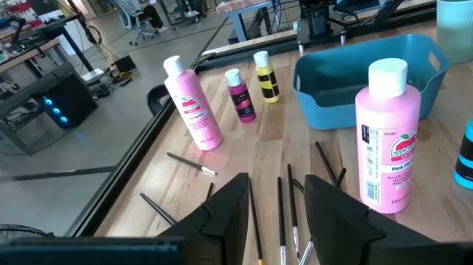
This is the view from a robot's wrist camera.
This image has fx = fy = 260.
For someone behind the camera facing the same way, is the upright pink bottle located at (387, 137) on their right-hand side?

Yes

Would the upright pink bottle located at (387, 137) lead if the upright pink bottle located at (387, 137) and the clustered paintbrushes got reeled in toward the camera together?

Yes

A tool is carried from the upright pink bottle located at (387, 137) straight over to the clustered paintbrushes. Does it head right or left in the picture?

Left

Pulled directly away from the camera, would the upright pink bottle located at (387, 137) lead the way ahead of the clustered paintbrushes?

No

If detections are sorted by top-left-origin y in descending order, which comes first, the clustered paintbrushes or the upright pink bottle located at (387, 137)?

The clustered paintbrushes

